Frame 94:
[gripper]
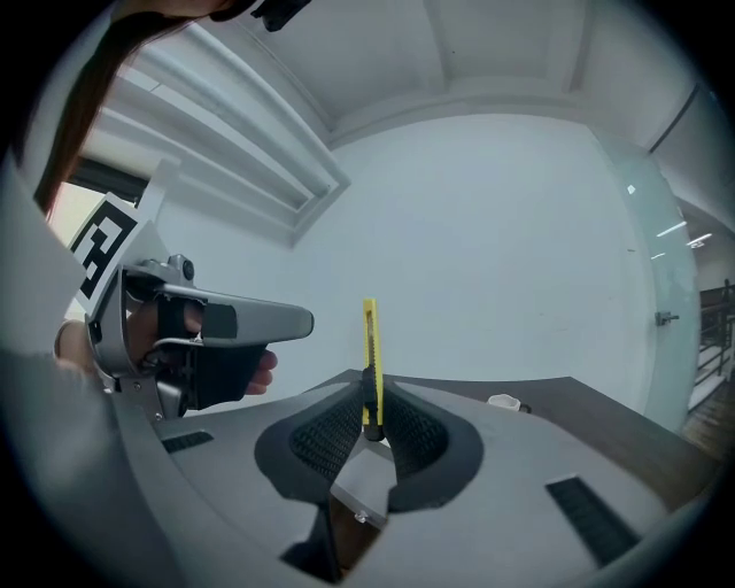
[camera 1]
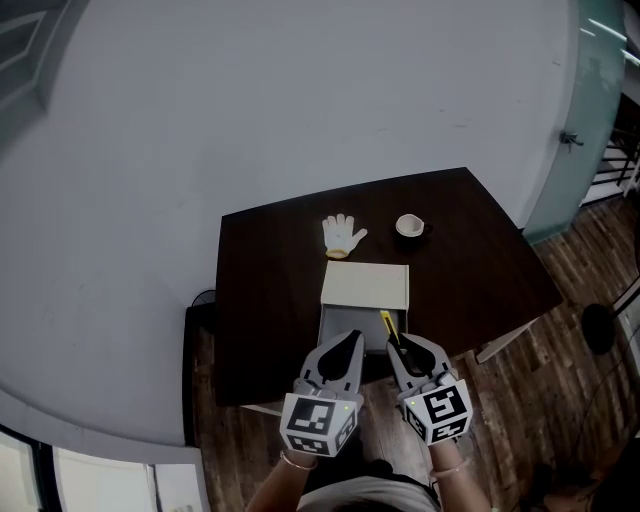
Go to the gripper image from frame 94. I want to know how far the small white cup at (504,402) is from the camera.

17.0 inches

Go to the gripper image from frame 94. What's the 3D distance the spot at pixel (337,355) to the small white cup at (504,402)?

36.0 inches

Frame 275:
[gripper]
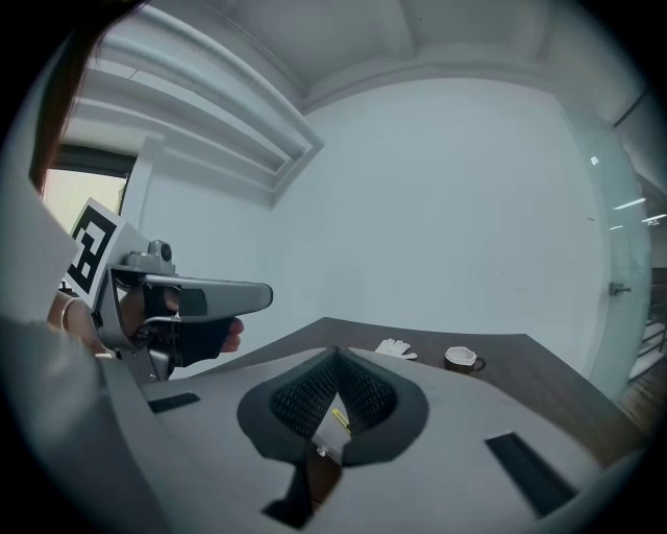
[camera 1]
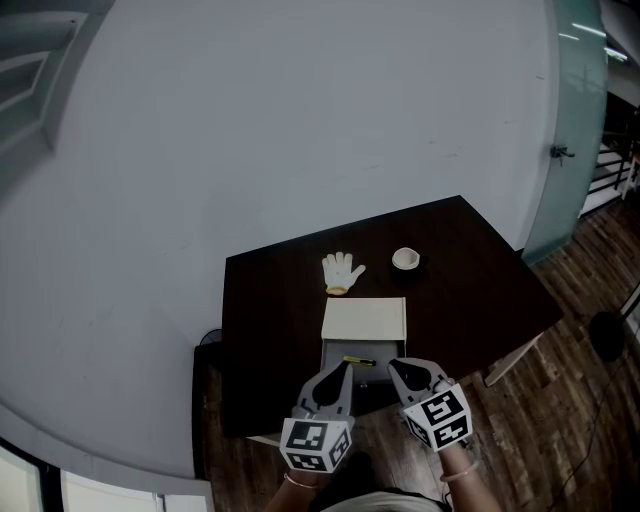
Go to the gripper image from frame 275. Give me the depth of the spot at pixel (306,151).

48.7 inches

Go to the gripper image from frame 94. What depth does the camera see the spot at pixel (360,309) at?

41.7 inches

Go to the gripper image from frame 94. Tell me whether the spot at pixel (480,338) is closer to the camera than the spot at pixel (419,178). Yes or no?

Yes

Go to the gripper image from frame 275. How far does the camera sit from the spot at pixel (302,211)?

47.7 inches

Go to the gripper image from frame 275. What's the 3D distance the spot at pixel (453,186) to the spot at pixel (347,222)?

27.7 inches

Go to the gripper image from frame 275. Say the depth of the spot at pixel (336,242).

41.8 inches

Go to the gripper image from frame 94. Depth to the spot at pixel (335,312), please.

44.2 inches

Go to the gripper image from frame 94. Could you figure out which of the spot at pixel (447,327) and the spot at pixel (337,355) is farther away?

The spot at pixel (337,355)

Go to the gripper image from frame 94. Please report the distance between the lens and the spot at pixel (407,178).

42.7 inches

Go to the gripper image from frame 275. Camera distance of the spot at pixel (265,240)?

52.7 inches

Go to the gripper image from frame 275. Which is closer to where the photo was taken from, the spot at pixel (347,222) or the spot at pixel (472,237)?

The spot at pixel (472,237)

